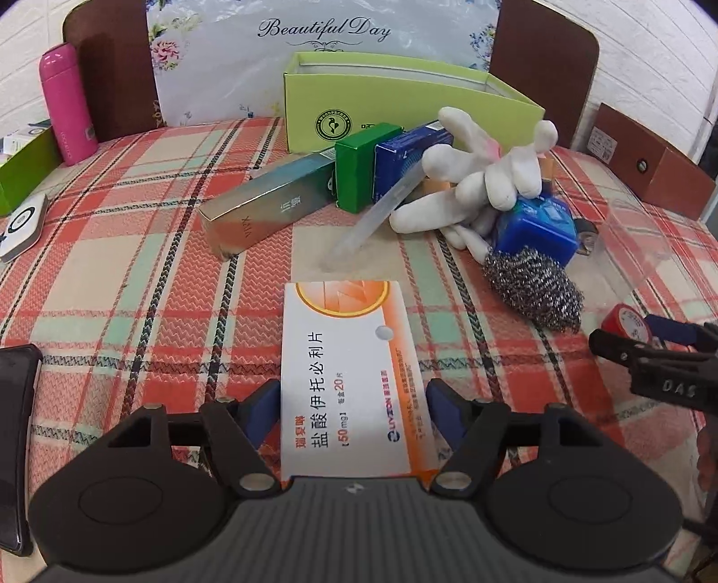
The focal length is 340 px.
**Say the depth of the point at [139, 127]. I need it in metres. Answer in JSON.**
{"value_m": 0.38}

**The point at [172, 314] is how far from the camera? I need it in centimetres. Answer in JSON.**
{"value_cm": 19}

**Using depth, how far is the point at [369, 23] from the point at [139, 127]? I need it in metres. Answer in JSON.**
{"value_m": 0.37}

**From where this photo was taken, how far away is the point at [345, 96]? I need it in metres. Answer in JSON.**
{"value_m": 0.27}

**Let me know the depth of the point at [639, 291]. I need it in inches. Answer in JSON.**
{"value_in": 10}

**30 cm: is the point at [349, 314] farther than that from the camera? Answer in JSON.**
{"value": false}

